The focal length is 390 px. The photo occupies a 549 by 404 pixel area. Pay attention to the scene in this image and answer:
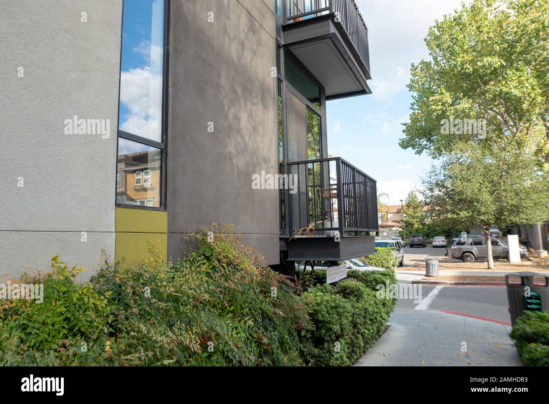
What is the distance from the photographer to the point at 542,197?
2111 cm

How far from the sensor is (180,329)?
3.11 meters

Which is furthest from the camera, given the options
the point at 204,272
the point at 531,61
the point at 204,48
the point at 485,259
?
the point at 485,259

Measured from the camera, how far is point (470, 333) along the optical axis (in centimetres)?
798

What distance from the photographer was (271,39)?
7.67 meters

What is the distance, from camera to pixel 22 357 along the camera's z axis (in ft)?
7.61

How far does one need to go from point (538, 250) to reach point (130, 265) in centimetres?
3046

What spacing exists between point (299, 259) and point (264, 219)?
0.94m

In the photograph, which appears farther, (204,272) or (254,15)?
(254,15)

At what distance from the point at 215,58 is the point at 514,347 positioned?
680 cm

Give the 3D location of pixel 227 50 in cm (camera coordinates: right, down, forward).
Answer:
(-71, -232, 604)

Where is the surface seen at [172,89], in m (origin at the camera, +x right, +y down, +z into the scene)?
(-1.23, -1.35, 4.75)

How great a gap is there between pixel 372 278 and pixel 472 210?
51.0 feet

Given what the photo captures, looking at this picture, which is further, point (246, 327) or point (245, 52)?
point (245, 52)

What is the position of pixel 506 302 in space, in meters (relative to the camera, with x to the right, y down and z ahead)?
(7.04, 3.05, 11.93)

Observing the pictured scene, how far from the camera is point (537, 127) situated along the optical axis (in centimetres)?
2338

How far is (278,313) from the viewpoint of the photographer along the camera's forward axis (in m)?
4.18

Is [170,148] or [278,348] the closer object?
[278,348]

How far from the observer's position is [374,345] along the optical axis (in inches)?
280

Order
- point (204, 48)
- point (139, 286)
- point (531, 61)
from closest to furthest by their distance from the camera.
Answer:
point (139, 286), point (204, 48), point (531, 61)

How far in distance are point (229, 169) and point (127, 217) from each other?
2.16 metres

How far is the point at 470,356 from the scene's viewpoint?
6.34 metres

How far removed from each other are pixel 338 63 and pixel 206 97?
4.86 m
